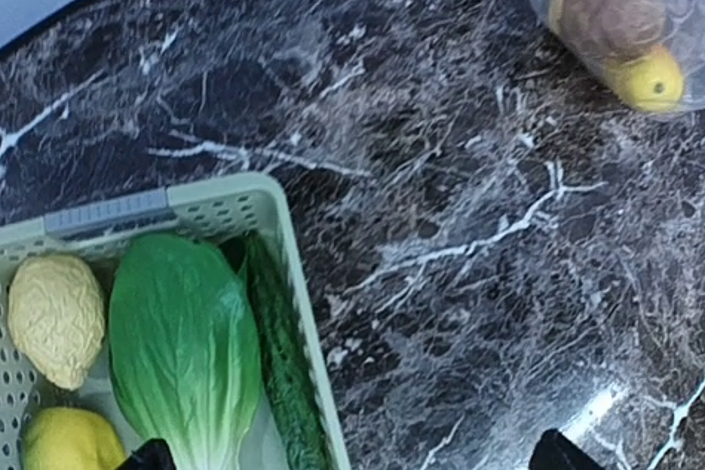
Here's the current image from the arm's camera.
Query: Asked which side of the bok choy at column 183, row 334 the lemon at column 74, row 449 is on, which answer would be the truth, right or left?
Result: left
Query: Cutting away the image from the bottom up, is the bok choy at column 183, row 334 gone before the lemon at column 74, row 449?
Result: no
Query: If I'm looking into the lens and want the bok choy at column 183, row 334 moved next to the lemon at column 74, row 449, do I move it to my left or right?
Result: right
